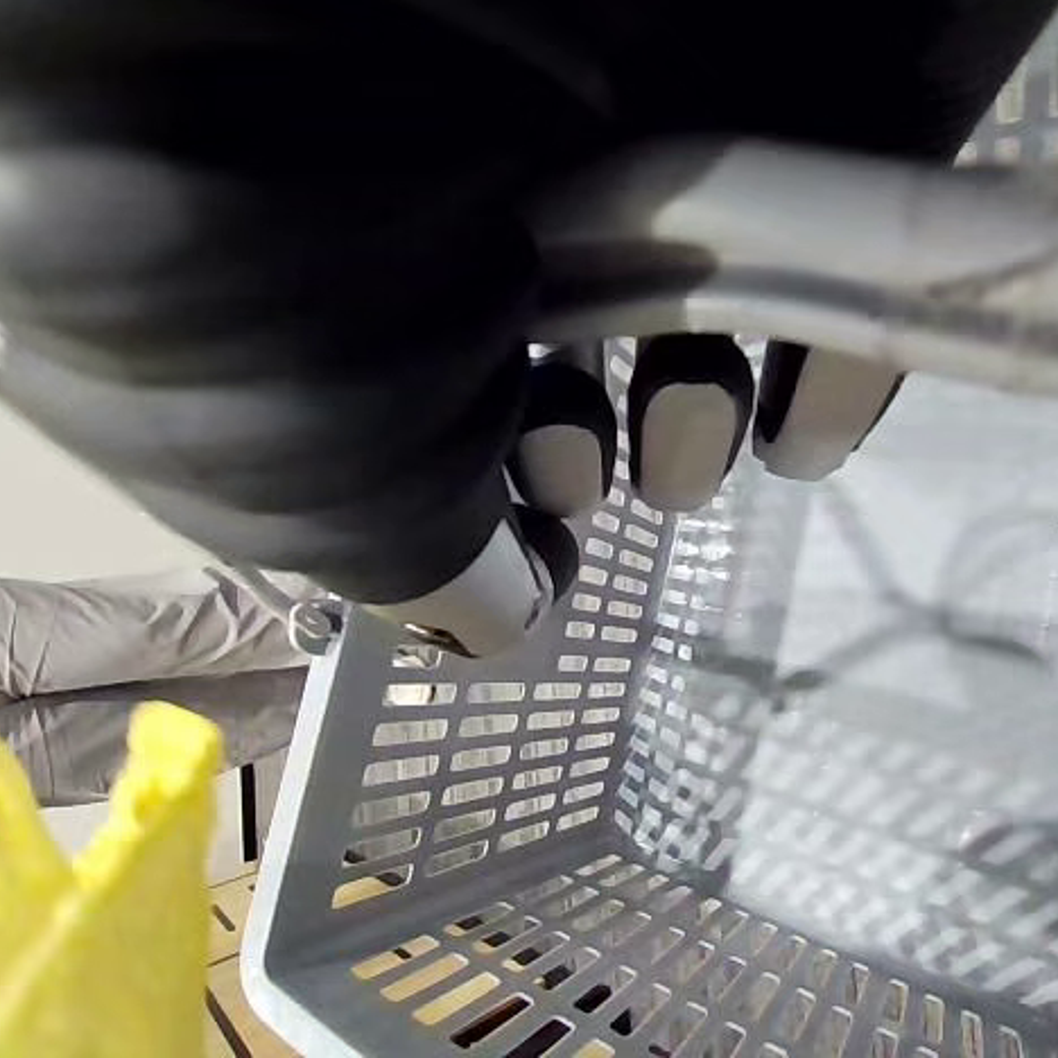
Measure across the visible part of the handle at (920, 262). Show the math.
Real span: about 1.6 cm
Edges: (916, 369), (924, 168)
Span in the image = sqrt((924 - 916)^2 + (369 - 168)^2) = 201 px
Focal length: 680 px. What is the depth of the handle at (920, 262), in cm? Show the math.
Distance = focal length * real span / span in the image = 680 * 1.6 / 201 = 5.4 cm
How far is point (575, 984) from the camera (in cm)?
24.0
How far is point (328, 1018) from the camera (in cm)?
20.5
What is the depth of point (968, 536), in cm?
28.2
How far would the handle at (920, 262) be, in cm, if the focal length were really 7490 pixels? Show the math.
Distance = focal length * real span / span in the image = 7490 * 1.6 / 201 = 59.6 cm
